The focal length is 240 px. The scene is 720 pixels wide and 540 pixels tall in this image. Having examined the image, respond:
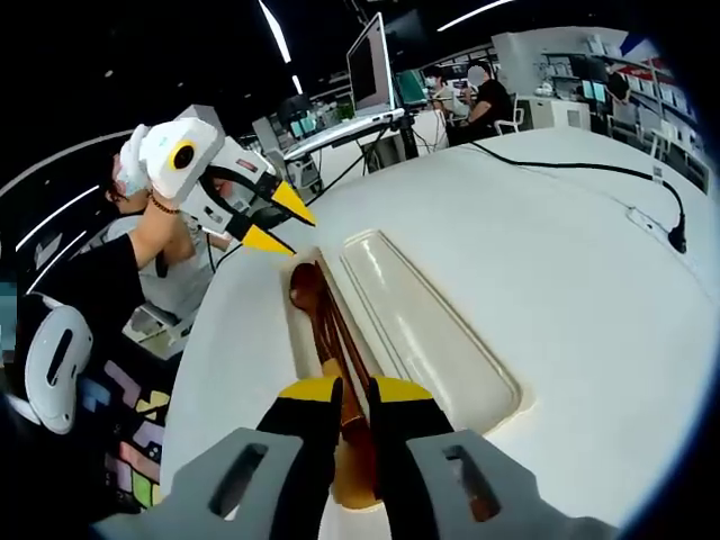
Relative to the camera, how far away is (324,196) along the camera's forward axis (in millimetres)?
480

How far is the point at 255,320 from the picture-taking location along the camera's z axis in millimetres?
233

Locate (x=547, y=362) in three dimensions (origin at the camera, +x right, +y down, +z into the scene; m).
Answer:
(0.115, 0.056, 0.100)

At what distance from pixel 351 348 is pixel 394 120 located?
18.26 inches

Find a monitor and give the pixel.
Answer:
(368,62)

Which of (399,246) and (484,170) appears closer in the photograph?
(399,246)

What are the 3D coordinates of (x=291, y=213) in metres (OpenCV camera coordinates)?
(-0.058, -0.051, 0.203)

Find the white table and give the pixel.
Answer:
(563, 315)

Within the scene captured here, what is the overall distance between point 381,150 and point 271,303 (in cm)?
243.2

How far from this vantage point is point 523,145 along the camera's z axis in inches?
15.33

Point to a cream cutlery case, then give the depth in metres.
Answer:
[433,326], 0.156 metres

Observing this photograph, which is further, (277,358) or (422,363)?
(277,358)

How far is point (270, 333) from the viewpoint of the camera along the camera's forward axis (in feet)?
0.69

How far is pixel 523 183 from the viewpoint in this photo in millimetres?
262

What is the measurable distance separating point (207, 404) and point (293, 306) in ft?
0.43

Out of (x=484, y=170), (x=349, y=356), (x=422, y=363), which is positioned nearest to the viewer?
(x=422, y=363)

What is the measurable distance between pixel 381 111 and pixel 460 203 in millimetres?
324

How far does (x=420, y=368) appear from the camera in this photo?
0.14 m

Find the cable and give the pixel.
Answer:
(585, 167)

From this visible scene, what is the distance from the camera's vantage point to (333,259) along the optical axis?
270mm

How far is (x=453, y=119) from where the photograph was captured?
5.670ft
